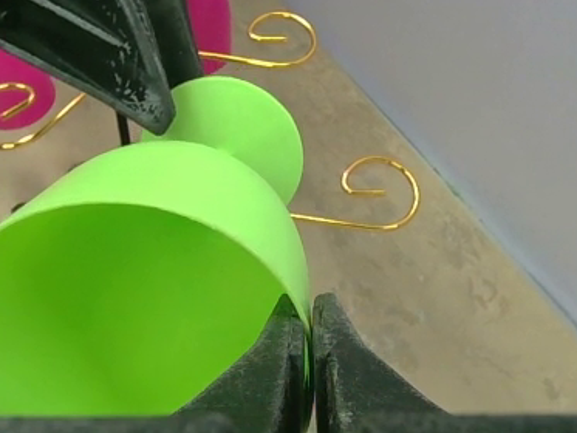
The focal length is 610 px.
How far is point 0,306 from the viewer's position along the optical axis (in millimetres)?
145

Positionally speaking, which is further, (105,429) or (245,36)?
(245,36)

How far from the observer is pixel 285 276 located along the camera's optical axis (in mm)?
125

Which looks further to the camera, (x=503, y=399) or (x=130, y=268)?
(x=503, y=399)

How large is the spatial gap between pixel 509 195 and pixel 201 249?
0.59 meters

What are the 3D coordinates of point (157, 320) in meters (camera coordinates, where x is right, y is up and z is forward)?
(-0.040, -0.032, 0.186)

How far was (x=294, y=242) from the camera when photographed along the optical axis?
152mm

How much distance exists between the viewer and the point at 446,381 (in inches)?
24.81

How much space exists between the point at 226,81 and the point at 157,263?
10.9 centimetres

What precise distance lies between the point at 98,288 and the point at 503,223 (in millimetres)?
640

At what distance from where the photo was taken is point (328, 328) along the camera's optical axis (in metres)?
0.12

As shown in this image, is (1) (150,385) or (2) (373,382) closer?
(2) (373,382)

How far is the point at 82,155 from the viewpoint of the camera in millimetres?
732

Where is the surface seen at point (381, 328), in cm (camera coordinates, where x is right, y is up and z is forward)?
(10.1, -12.2, 65.4)

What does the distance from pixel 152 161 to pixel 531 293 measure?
64.6 centimetres

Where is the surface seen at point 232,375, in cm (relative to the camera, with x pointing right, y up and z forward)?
(-0.9, -2.5, 9.4)

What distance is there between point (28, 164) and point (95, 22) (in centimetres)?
53.5

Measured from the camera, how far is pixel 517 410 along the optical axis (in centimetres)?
62.1

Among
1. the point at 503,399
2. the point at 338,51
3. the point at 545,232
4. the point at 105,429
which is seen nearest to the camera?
the point at 105,429

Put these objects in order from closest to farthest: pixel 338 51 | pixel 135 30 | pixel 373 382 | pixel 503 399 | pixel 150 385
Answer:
1. pixel 373 382
2. pixel 150 385
3. pixel 135 30
4. pixel 503 399
5. pixel 338 51

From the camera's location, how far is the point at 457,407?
2.023 feet

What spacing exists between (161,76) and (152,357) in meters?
0.11

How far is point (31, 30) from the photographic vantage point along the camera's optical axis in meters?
0.24
